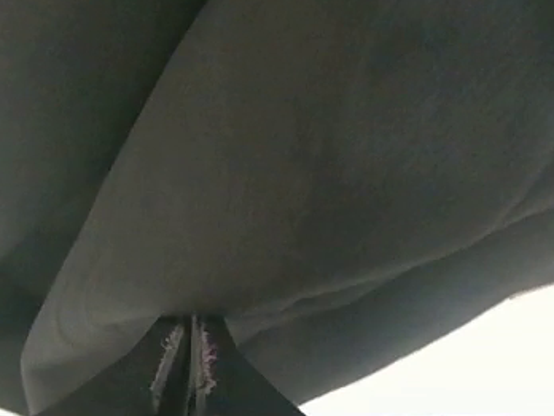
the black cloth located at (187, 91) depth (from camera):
12 centimeters
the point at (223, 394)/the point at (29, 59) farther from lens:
the point at (29, 59)
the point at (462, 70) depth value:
13 centimeters
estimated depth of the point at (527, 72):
13 centimeters
